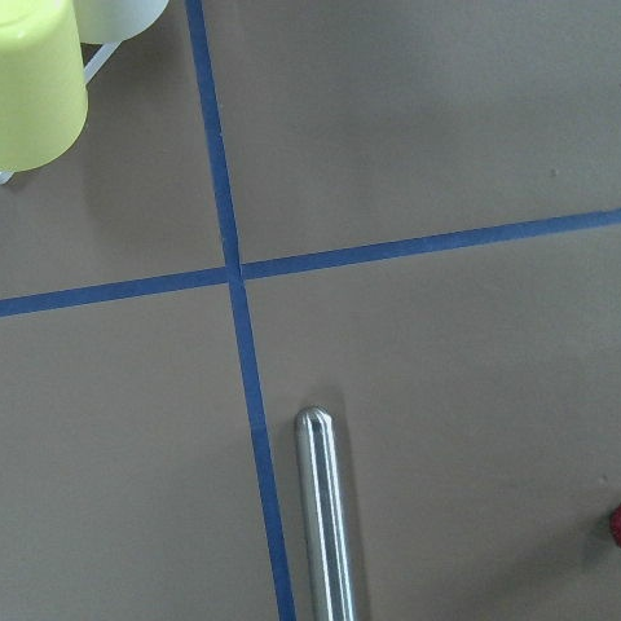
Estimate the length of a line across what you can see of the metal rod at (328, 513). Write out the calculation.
Actual span ≈ 2.2 cm
Opposite edges: (305, 517), (343, 512)
Apparent span = √((343 − 305)² + (517 − 512)²) = 38 px
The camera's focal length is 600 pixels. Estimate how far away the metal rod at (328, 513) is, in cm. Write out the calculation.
Depth = focal length × actual span / apparent span = 600 × 2.2 / 38 = 34.7 cm
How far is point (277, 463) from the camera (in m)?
0.355
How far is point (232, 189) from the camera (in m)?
0.357
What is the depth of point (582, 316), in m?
0.367
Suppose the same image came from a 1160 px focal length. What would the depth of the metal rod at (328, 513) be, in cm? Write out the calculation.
Depth = focal length × actual span / apparent span = 1160 × 2.2 / 38 = 67.2 cm
